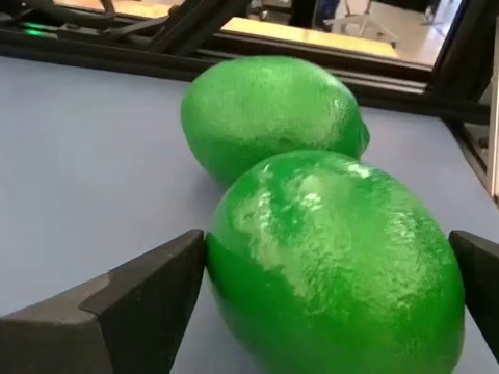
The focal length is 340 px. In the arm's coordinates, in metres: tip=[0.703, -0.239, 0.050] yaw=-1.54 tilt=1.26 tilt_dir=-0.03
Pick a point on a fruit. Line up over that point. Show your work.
Fruit: at (332, 265)
Going straight down, the gripper lands at: (325, 248)
Error right in the image ~ -0.005 m, after correcting for the viewing angle (in raw pixels, the point is right of the landing spot)
Error up in the image ~ -0.024 m
Image right, in the arm's axes = (cos(yaw), sin(yaw)) = (cos(-1.54), sin(-1.54)) = (0.031, -1.000)
Image up, in the arm's axes = (-sin(yaw), cos(yaw)) = (1.000, 0.031)
Move = error right * image right + error up * image up = -0.005 * (0.031, -1.000) + (-0.024) * (1.000, 0.031) = (-0.024, 0.004) m
New position = tip + move = (0.703, -0.239) + (-0.024, 0.004) = (0.679, -0.235) m
Distance to move = sqrt((-0.024)**2 + 0.004**2) = 0.024 m
Lined up before the move (within 0.02 m)? 0.024 >= 0.02, so no
